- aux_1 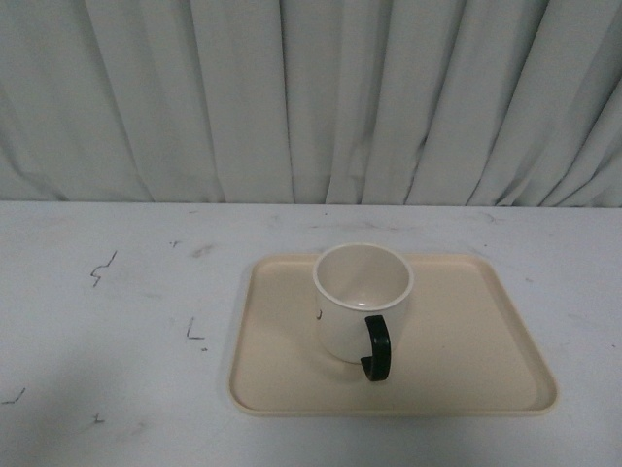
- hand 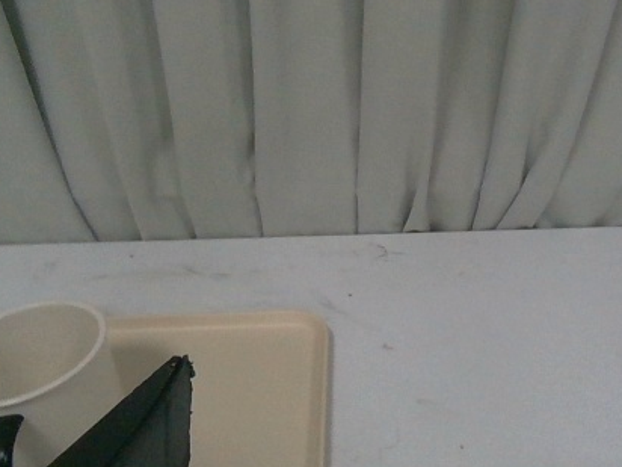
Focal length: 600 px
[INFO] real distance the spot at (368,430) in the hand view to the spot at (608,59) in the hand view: 368mm
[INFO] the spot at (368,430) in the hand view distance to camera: 419mm
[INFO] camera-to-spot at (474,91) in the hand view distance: 530mm
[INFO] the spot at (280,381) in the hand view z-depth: 464mm
